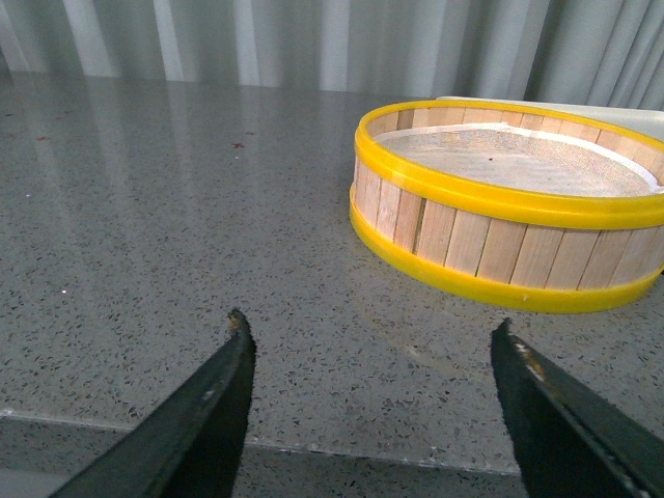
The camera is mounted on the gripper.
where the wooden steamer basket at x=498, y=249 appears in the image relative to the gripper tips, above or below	above
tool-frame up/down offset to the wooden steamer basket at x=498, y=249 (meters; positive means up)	-0.037
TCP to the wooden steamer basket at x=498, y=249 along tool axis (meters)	0.112
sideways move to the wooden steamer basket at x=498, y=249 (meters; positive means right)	0.079
